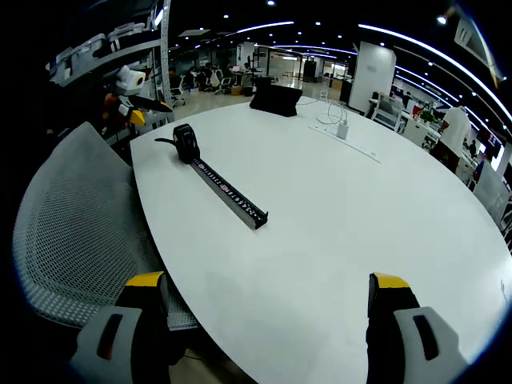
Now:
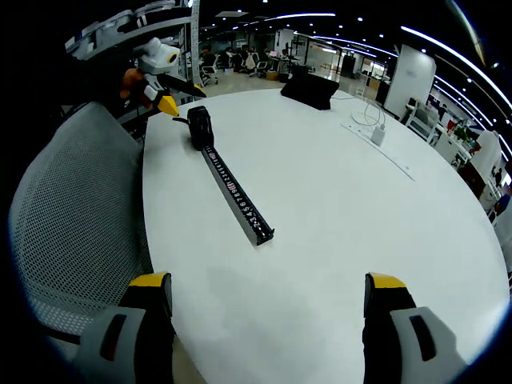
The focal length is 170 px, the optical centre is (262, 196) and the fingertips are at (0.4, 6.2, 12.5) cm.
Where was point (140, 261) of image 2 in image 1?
[147, 260]
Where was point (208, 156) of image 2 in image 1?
[197, 167]
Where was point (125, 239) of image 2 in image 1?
[131, 243]
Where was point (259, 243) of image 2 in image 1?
[257, 227]
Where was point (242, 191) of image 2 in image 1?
[234, 189]
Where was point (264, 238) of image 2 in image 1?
[261, 221]
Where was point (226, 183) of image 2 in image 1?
[219, 185]
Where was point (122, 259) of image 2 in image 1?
[131, 260]
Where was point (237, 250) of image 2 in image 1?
[236, 238]
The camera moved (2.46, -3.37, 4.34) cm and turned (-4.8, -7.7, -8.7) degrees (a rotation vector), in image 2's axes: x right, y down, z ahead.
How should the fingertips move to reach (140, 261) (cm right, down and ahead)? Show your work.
Match in image 1: (147, 260)
Lens distortion: too large to triangulate
Depth ≈ 19.6 cm
Right of the camera ≈ -18.5 cm
Down from the camera ≈ 9.9 cm
From the fingertips = (right, down, depth) - fingertips = (-18.5, 9.9, 19.6) - (0.4, 6.2, 12.5) = (-18.9, 3.7, 7.1) cm
Would closing now pinch that exact spot? no
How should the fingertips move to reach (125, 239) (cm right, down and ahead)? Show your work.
Match in image 1: (131, 243)
Lens distortion: too large to triangulate
Depth ≈ 19.2 cm
Right of the camera ≈ -21.0 cm
Down from the camera ≈ 6.6 cm
From the fingertips = (right, down, depth) - fingertips = (-21.0, 6.6, 19.2) - (0.4, 6.2, 12.5) = (-21.4, 0.4, 6.7) cm
Would closing now pinch that exact spot? no
